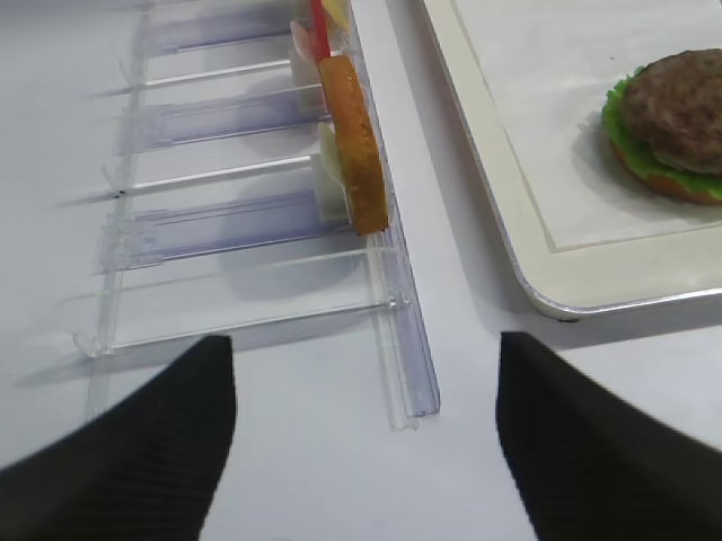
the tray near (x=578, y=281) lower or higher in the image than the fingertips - Higher.
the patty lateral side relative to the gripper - Right.
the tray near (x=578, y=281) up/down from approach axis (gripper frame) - 6 centimeters down.
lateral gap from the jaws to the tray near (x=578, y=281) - 12 centimeters right.
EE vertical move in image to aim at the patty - Up.
